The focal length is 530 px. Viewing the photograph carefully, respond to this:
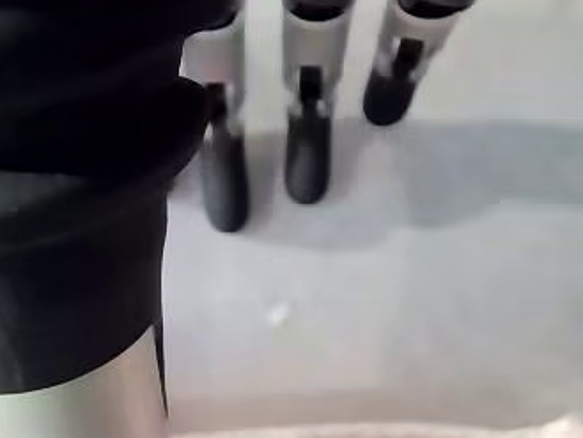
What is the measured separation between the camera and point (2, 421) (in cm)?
6.9

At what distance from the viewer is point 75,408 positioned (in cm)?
7.2

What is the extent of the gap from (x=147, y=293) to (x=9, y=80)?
0.037 meters

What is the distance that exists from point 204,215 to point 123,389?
9.5 cm

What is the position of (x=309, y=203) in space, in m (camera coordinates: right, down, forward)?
(0.006, -0.005, 0.172)

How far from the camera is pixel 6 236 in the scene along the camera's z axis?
0.176ft

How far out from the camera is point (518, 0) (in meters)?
0.169

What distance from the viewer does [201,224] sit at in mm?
168

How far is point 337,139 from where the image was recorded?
169 millimetres

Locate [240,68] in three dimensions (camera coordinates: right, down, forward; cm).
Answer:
(-1.5, -4.5, 15.6)

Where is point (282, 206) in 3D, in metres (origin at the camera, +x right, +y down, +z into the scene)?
(-0.003, -0.004, 0.172)

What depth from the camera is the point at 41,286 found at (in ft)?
0.200

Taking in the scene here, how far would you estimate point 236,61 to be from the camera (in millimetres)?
153

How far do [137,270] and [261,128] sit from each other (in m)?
0.102

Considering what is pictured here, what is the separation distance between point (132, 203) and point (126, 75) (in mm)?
16

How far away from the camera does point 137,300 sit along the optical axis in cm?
7.3
